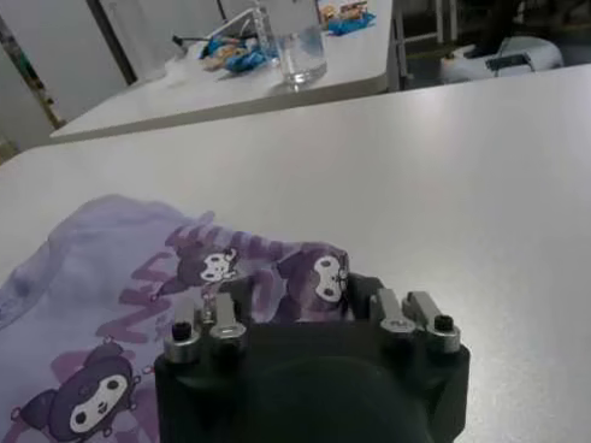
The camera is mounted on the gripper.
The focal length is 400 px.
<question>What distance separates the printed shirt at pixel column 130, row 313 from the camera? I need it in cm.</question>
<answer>25.8 centimeters</answer>
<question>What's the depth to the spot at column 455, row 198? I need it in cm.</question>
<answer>28.3 centimeters</answer>
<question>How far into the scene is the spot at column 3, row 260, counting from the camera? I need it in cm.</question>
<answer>38.2 centimeters</answer>
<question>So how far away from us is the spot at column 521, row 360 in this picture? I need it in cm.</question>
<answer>17.7 centimeters</answer>
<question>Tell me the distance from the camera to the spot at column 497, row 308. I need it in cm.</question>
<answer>20.2 centimeters</answer>
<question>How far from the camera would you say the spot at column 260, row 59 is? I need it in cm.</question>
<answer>75.5 centimeters</answer>
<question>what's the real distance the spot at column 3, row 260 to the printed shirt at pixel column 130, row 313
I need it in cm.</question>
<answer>21.0 centimeters</answer>
